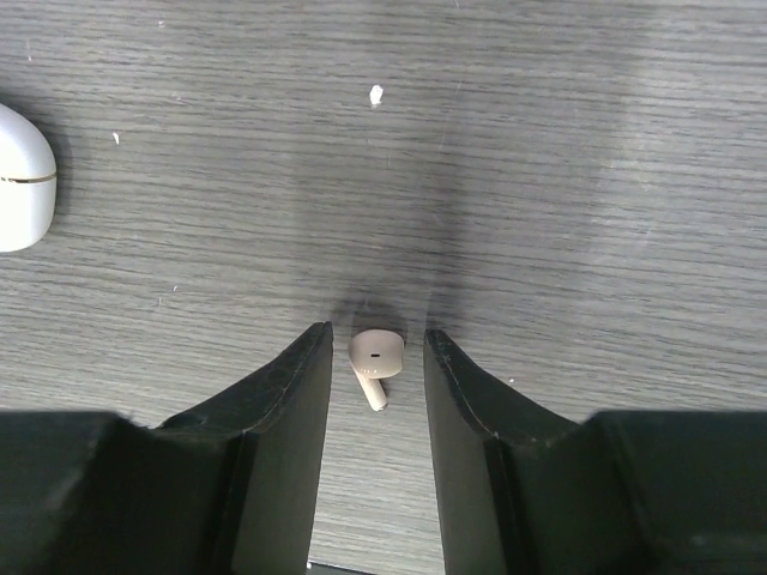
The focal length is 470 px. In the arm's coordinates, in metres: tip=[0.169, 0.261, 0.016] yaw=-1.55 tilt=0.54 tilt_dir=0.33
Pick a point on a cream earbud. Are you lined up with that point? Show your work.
Cream earbud: pixel (376, 350)
Where the gripper would land: (376, 343)
Gap right in the image ~ 0.001 m
Gap up in the image ~ -0.002 m
Image right, in the arm's axes = (cos(yaw), sin(yaw)) = (cos(-1.55), sin(-1.55)) = (0.021, -1.000)
Image up, in the arm's axes = (-sin(yaw), cos(yaw)) = (1.000, 0.021)
Move = gap right * image right + gap up * image up = 0.001 * (0.021, -1.000) + (-0.002) * (1.000, 0.021) = (-0.002, -0.001) m
New position = tip + move = (0.169, 0.261) + (-0.002, -0.001) = (0.167, 0.260) m
Distance to move = sqrt((-0.002)**2 + (-0.001)**2) = 0.002 m
Lined up (within 0.02 m)? 0.002 < 0.02, so yes
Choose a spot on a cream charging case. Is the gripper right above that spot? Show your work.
Cream charging case: pixel (28, 164)
Where the gripper would land: (376, 343)
Gap right in the image ~ -0.097 m
Gap up in the image ~ 0.055 m
Image right, in the arm's axes = (cos(yaw), sin(yaw)) = (cos(-1.55), sin(-1.55)) = (0.021, -1.000)
Image up, in the arm's axes = (-sin(yaw), cos(yaw)) = (1.000, 0.021)
Move = gap right * image right + gap up * image up = -0.097 * (0.021, -1.000) + 0.055 * (1.000, 0.021) = (0.053, 0.098) m
New position = tip + move = (0.169, 0.261) + (0.053, 0.098) = (0.222, 0.359) m
Distance to move = sqrt(0.053**2 + 0.098**2) = 0.111 m
Lined up (within 0.02 m)? 0.111 >= 0.02, so no
